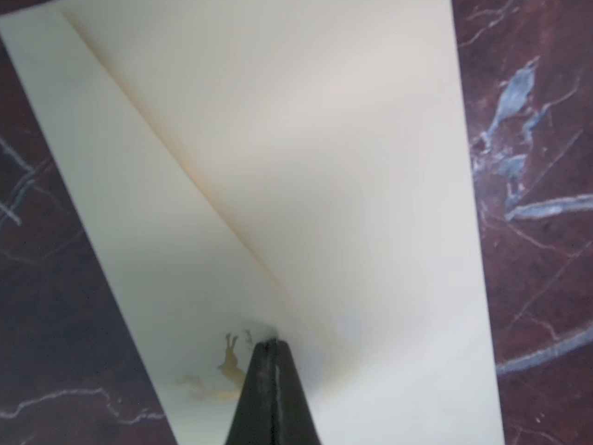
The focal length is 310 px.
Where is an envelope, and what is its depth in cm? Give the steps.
Pixel: (307, 117)
Edge pixels: (81, 220), (471, 173)
Size in pixels = √((471 − 81)² + (220 − 173)²) = 393 px
Actual size ≈ 11.2 cm
Depth = focal length × actual size ÷ size in pixels = 310 × 11.2 ÷ 393 = 8.8 cm
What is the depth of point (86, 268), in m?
0.094
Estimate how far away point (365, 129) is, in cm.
8.5
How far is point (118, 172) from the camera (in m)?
0.087
